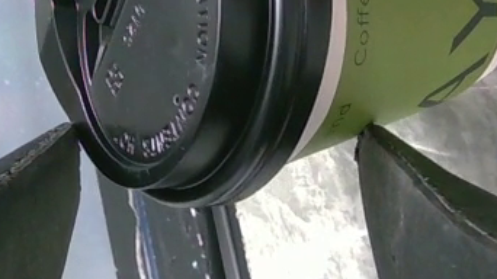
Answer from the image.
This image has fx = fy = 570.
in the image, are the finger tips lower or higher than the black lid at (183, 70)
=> Lower.
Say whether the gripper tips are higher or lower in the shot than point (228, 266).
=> Higher.
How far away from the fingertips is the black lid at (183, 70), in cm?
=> 4.6 cm.
